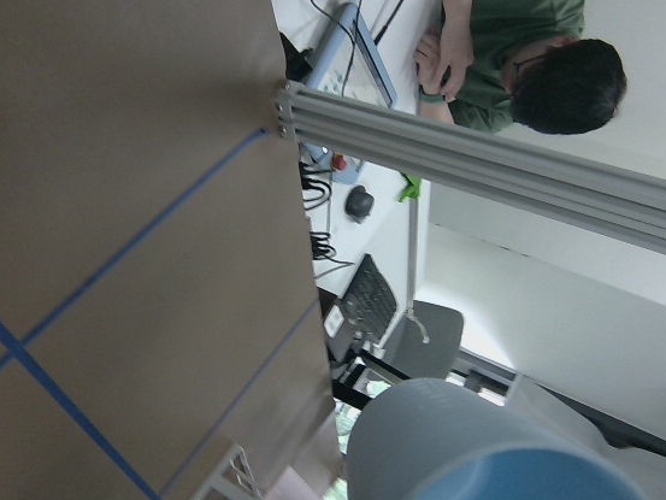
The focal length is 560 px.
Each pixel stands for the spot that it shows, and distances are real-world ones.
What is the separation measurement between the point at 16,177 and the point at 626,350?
102.20 inches

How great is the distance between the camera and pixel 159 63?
1.596 ft

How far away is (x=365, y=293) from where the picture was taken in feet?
4.683

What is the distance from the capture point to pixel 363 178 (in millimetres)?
1203

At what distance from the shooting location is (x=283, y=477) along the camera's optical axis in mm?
868

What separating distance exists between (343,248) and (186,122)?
2.449ft

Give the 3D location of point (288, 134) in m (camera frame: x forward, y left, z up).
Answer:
(0.668, 0.053, 0.139)

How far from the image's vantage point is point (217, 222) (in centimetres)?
64.0

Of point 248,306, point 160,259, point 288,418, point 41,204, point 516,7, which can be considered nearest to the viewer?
point 41,204

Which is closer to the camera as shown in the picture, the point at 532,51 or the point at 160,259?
the point at 160,259

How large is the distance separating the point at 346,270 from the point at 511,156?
80.9cm

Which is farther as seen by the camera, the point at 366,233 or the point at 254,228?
the point at 366,233

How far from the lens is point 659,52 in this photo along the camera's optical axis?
2.215 metres

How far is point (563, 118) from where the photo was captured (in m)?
1.144

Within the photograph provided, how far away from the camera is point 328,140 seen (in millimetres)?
641

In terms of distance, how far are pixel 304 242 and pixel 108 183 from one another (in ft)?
1.297

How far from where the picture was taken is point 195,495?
2.745 feet

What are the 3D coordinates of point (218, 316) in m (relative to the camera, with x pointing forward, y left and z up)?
(0.714, 0.146, -0.085)

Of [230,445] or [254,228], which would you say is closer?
[254,228]

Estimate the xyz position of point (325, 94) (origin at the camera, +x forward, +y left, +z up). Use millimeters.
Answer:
(629, 8, 175)

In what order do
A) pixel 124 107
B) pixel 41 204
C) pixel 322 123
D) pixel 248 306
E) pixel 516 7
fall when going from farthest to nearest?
pixel 516 7, pixel 248 306, pixel 322 123, pixel 124 107, pixel 41 204

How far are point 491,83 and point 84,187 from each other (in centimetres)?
110.1

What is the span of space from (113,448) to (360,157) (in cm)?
42.9
